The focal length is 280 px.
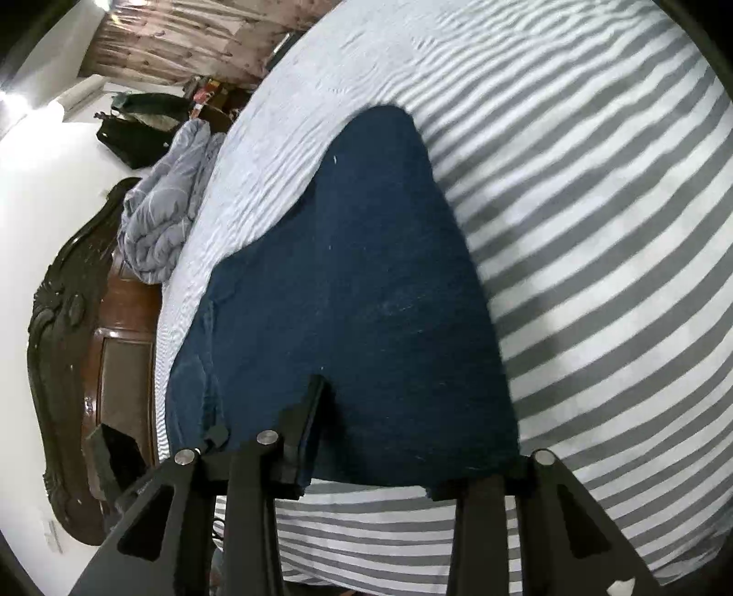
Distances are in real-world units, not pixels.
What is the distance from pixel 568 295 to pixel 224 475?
145mm

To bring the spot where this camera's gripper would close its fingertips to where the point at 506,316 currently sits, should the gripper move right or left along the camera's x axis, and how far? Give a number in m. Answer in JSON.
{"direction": "right", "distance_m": 0.064}

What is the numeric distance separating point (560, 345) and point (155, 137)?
2.64 meters

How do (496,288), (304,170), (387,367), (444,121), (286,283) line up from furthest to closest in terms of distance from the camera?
(304,170), (286,283), (444,121), (496,288), (387,367)

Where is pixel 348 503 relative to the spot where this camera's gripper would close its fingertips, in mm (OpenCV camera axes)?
(-12, 95, 34)

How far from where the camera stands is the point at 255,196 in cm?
38.8

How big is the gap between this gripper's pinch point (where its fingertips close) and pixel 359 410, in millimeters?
28

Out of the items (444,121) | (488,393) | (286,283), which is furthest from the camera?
(286,283)

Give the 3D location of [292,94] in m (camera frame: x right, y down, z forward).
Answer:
(-0.149, -0.450, 0.449)

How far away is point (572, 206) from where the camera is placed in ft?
0.33

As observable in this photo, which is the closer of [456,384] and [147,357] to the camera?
[456,384]

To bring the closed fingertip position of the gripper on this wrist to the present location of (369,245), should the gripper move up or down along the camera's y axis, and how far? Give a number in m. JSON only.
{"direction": "up", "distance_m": 0.068}

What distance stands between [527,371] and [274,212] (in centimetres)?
30.9

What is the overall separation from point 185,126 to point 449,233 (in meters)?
1.62

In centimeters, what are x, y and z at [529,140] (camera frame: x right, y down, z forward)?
(9.3, -9.7, 11.9)

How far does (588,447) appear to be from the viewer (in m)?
0.08

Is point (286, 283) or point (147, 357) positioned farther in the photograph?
point (147, 357)

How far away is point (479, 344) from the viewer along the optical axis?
91 millimetres

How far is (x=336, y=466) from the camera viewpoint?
0.340 ft

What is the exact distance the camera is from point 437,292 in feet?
0.34

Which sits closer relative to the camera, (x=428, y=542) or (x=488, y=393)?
(x=488, y=393)

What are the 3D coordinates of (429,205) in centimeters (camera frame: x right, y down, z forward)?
(3.1, -5.1, 12.8)

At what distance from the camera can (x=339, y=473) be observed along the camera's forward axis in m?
0.10

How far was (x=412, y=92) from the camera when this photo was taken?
0.629 ft

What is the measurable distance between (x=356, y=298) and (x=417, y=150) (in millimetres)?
100

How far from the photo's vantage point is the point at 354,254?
0.14m

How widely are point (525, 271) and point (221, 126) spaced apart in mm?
2784
